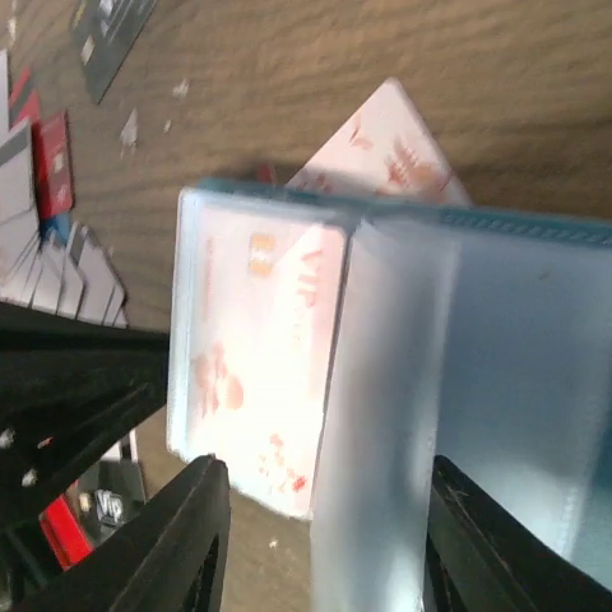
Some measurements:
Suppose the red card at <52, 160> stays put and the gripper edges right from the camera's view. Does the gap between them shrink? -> no
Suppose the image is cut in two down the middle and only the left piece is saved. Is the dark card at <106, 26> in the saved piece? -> yes
